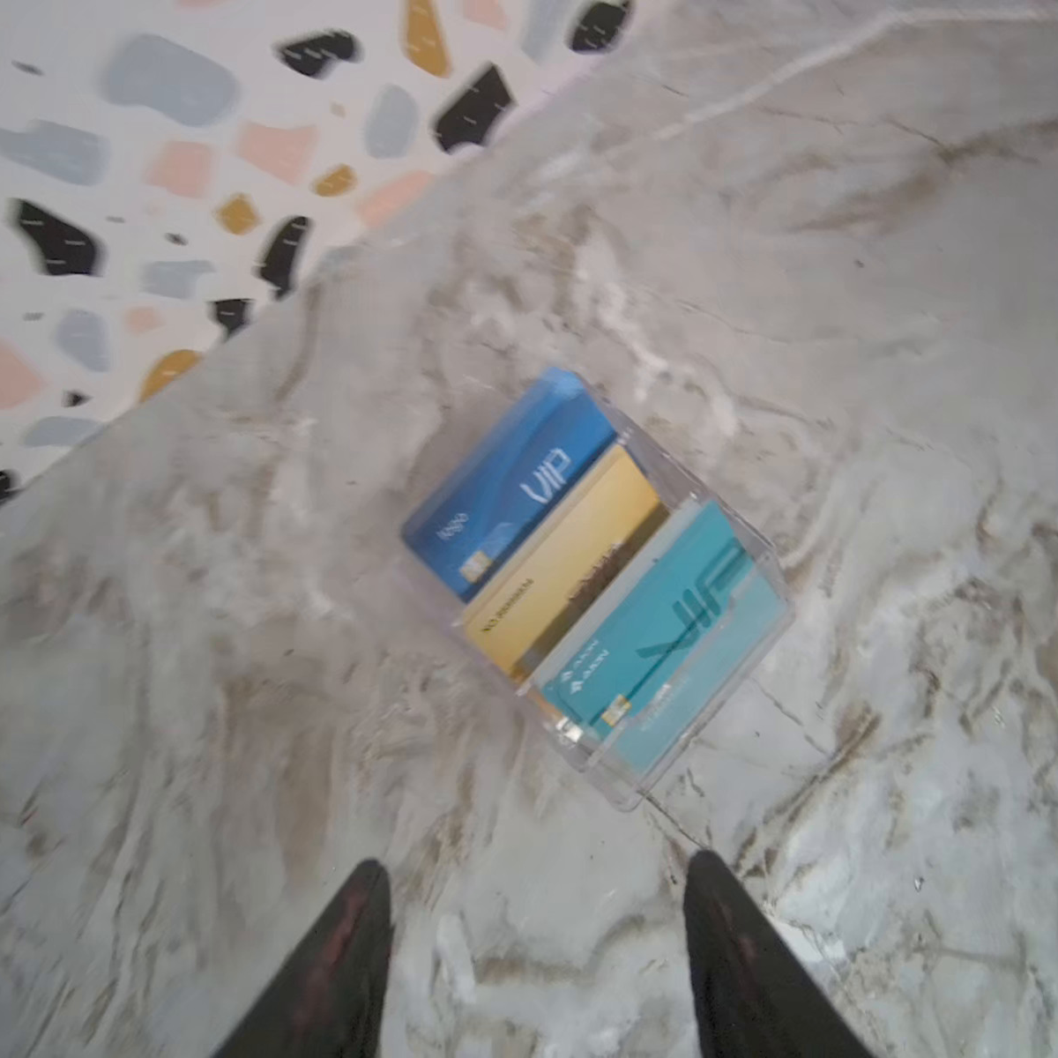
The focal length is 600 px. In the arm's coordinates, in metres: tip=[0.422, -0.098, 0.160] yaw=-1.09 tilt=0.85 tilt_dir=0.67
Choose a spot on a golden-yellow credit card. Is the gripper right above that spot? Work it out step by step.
Golden-yellow credit card: pixel (526, 607)
Spot straight below the gripper: (613, 840)
Offset right in the picture: about -0.022 m
Offset up in the picture: about 0.076 m
Picture right, in the arm's axes = (cos(yaw), sin(yaw)) = (cos(-1.09), sin(-1.09)) = (0.462, -0.887)
Picture up, in the arm's axes = (-sin(yaw), cos(yaw)) = (0.887, 0.462)
Move = offset right * picture right + offset up * picture up = -0.022 * (0.462, -0.887) + 0.076 * (0.887, 0.462) = (0.057, 0.055) m
New position = tip + move = (0.422, -0.098) + (0.057, 0.055) = (0.479, -0.043) m
Distance to move = sqrt(0.057^2 + 0.055^2) = 0.079 m
Lined up (within 0.02 m)? 0.079 >= 0.02, so no
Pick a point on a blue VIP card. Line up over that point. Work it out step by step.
Blue VIP card: pixel (550, 438)
Spot straight below the gripper: (613, 840)
Offset right in the picture: about -0.011 m
Offset up in the picture: about 0.134 m
Picture right, in the arm's axes = (cos(yaw), sin(yaw)) = (cos(-1.09), sin(-1.09)) = (0.462, -0.887)
Picture up, in the arm's axes = (-sin(yaw), cos(yaw)) = (0.887, 0.462)
Move = offset right * picture right + offset up * picture up = -0.011 * (0.462, -0.887) + 0.134 * (0.887, 0.462) = (0.114, 0.072) m
New position = tip + move = (0.422, -0.098) + (0.114, 0.072) = (0.536, -0.026) m
Distance to move = sqrt(0.114^2 + 0.072^2) = 0.135 m
Already lined up (within 0.02 m)? 0.135 >= 0.02, so no
